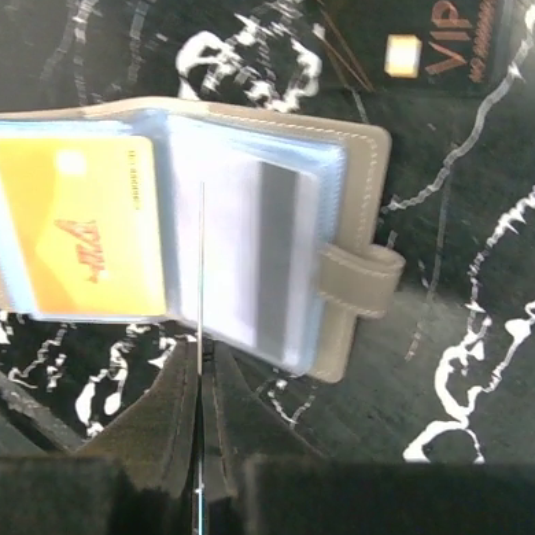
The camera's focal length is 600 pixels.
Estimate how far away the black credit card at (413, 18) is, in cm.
17.6
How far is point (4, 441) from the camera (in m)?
0.36
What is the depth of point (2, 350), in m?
0.33
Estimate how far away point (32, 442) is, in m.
0.35
